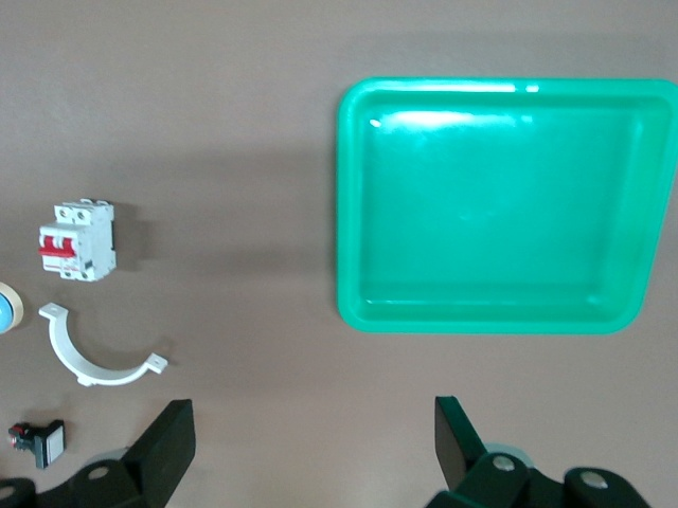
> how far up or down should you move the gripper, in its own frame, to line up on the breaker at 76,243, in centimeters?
For the arm to point straight at the breaker at 76,243, its up/down shift in the end effector's frame is 4.4 centimeters up.
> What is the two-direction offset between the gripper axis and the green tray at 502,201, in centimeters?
Shift 18.6 centimeters to the right and 8.5 centimeters up.
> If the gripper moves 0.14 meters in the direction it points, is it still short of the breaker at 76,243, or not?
yes
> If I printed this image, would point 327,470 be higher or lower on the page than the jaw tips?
In the image, point 327,470 appears lower than the jaw tips.
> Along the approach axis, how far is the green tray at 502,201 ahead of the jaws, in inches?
11.2 inches from the fingertips.
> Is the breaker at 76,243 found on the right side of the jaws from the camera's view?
no
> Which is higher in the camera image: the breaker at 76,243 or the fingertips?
The breaker at 76,243 is higher in the camera image.
